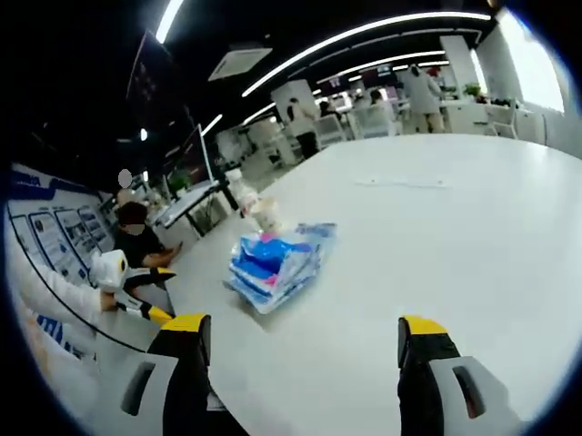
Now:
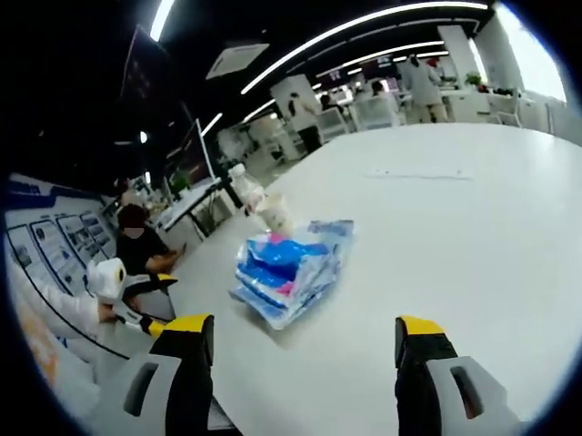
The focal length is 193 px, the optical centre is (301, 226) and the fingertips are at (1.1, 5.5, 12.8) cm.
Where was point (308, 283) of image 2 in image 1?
[291, 275]
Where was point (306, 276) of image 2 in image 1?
[289, 270]
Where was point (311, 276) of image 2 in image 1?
[294, 270]
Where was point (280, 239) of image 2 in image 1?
[270, 238]
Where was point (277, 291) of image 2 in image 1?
[265, 282]
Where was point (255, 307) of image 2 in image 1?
[244, 295]
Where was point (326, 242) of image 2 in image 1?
[310, 242]
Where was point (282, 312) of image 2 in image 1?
[267, 299]
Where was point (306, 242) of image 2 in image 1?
[292, 242]
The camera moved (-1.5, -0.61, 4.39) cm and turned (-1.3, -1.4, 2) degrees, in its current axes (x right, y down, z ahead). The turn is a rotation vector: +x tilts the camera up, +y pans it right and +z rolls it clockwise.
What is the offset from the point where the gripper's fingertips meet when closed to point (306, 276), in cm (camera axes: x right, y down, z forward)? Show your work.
In image 1: (289, 270)
Lens distortion: small
Without the rotation = (289, 270) rotated by (1.3, 1.4, -2) degrees = (295, 266)
Shift in x = 295 − 306 = -11 px
Pixels from centre = 295 − 301 = -6 px
Depth = (focal length × move right − pixels from centre × move ahead) ÷ shift = (193 × (-1.5) − (-6) × 4.39) ÷ (-11) = (-289.5 − (-26.34)) ÷ (-11) = -263.16 ÷ (-11) = 23.9 cm
Right of the camera ≈ 0.6 cm
Down from the camera ≈ 6.4 cm
From the fingertips = (right, down, depth) − fingertips = (0.6, 6.4, 23.9) − (1.1, 5.5, 12.8) = (-0.5, 0.9, 11.1) cm
Would the fingertips close on that exact spot? no
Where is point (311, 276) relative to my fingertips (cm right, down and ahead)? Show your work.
In image 1: (294, 270)
Lens distortion: small
Without the rotation = (294, 270) rotated by (1.3, 1.4, -2) degrees = (300, 266)
Shift in x = 300 − 311 = -11 px
Pixels from centre = 300 − 301 = -1 px
Depth = (focal length × move right − pixels from centre × move ahead) ÷ shift = (193 × (-1.5) − (-1) × 4.39) ÷ (-11) = (-289.5 − (-4.39)) ÷ (-11) = -285.11 ÷ (-11) = 25.9 cm
Right of the camera ≈ 1.4 cm
Down from the camera ≈ 6.9 cm
From the fingertips = (right, down, depth) − fingertips = (1.4, 6.9, 25.9) − (1.1, 5.5, 12.8) = (0.3, 1.4, 13.1) cm
Would the fingertips close on that exact spot? no
